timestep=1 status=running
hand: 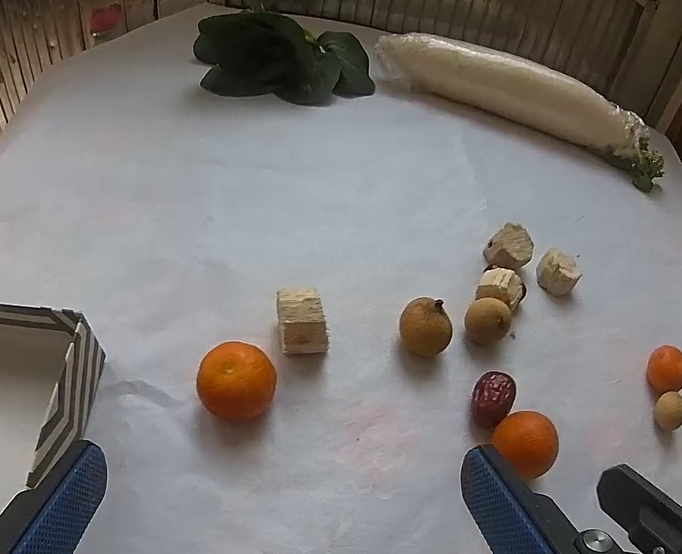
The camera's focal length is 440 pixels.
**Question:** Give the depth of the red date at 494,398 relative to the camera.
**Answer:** 7.5 in

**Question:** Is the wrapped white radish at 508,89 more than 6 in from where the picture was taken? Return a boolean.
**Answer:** true

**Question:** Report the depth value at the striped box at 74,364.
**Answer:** 5.9 in

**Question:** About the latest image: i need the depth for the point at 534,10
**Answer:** 19.6 in

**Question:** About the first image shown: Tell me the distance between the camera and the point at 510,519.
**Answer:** 3.2 in

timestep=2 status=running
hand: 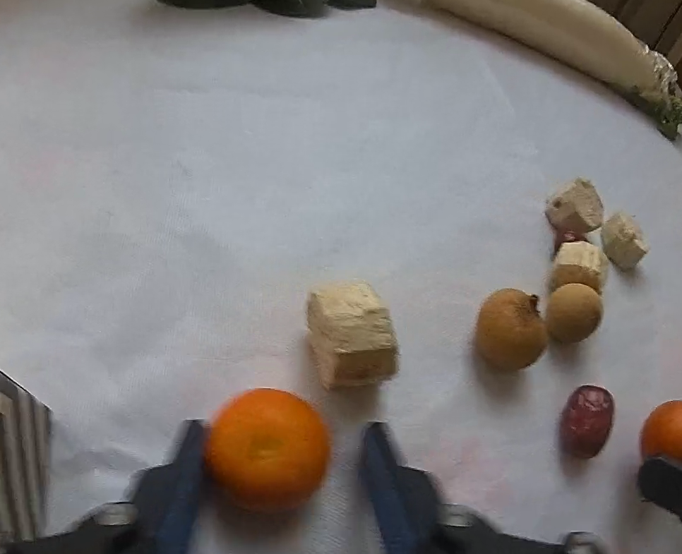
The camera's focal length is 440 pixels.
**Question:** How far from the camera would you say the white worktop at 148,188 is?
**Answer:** 6.3 in

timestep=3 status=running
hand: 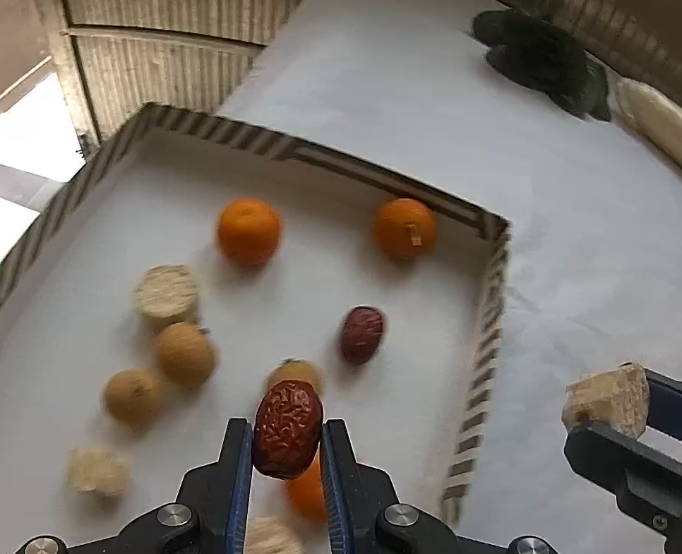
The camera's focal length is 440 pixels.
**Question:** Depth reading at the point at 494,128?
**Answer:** 13.5 in

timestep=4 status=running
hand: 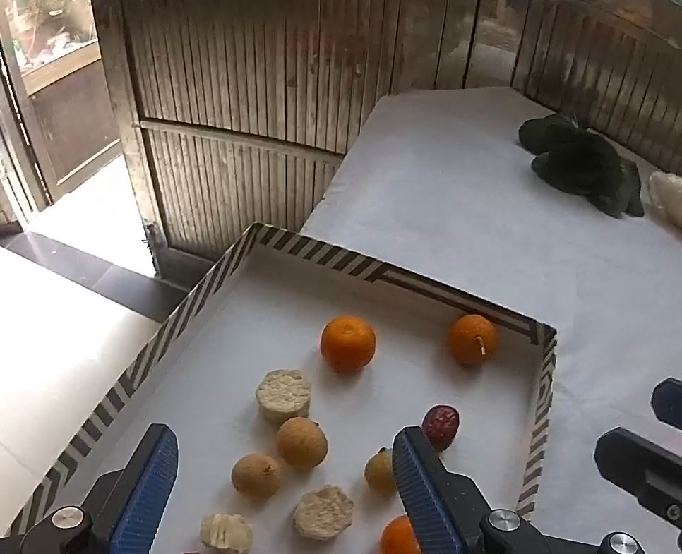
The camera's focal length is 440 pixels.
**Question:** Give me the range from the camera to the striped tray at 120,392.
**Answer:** 8.2 in

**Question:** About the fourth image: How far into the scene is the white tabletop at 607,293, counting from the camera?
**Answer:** 13.7 in

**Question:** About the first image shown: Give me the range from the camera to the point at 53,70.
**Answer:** 15.5 in

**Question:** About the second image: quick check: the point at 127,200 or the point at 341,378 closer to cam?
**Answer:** the point at 341,378

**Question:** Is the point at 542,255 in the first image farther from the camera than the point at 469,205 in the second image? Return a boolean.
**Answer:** true

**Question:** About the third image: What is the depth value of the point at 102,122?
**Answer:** 40.0 in

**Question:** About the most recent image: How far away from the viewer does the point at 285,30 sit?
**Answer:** 28.0 in

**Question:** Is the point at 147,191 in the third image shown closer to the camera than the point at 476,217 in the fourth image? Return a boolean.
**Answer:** true

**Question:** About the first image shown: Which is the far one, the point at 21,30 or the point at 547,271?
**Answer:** the point at 21,30

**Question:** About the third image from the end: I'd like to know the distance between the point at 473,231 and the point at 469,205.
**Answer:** 0.6 in

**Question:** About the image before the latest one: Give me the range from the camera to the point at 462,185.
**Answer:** 11.4 in

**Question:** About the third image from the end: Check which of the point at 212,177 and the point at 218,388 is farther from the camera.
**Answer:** the point at 212,177

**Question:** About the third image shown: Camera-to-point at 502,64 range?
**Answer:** 16.3 in

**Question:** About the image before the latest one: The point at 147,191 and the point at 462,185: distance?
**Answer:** 8.0 in

